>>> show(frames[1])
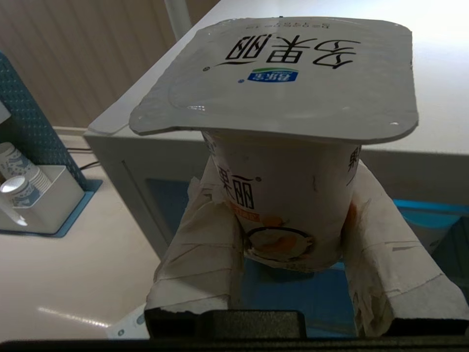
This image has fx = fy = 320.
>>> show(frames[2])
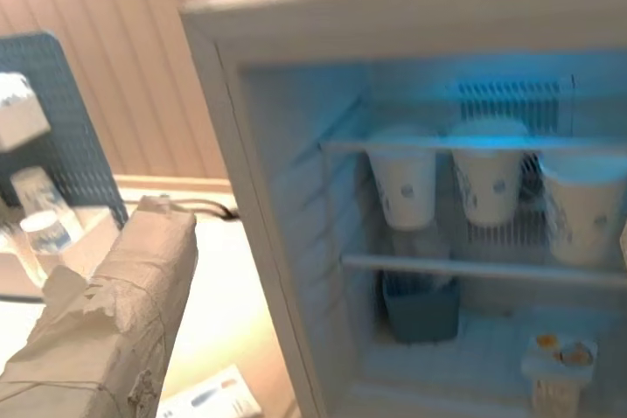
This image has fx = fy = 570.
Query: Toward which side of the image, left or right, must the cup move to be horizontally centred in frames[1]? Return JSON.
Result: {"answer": "right"}
